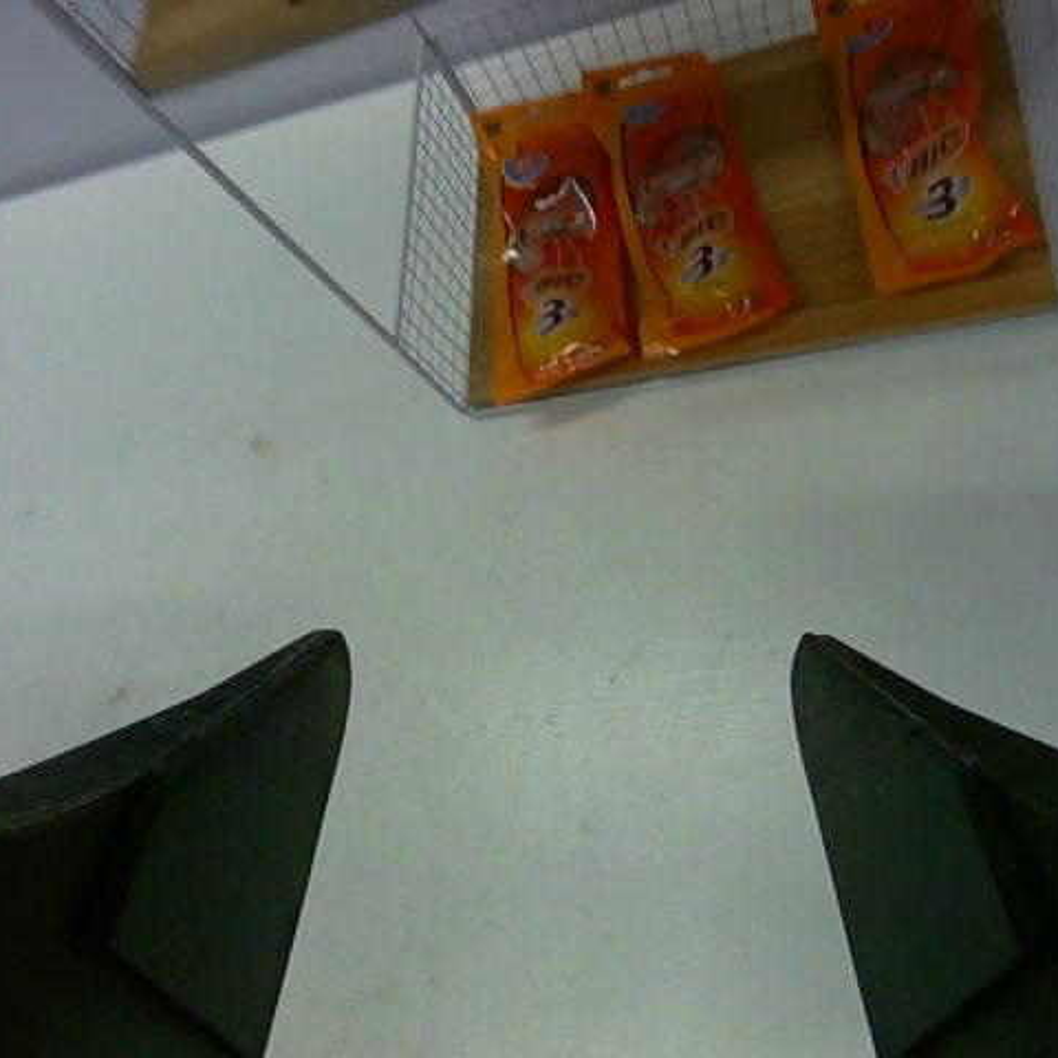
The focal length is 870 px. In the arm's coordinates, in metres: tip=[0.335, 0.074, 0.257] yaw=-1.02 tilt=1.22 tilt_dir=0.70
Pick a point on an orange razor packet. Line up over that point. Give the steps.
Orange razor packet: pixel (710, 274)
Going straight down, the gripper lands at: (780, 747)
Offset right in the image ≈ -0.011 m
Offset up in the image ≈ 0.218 m
Image right, in the arm's axes = (cos(yaw), sin(yaw)) = (cos(-1.02), sin(-1.02)) = (0.523, -0.852)
Image up, in the arm's axes = (-sin(yaw), cos(yaw)) = (0.852, 0.523)
Move = offset right × image right + offset up × image up = -0.011 × (0.523, -0.852) + 0.218 × (0.852, 0.523) = (0.180, 0.123) m
Goal = tip + move = (0.335, 0.074) + (0.180, 0.123) = (0.515, 0.197) m
Length of the move = √(0.180² + 0.123²) = 0.218 m
Lined up before moving (within 0.02 m)? 0.218 ≥ 0.02, so no
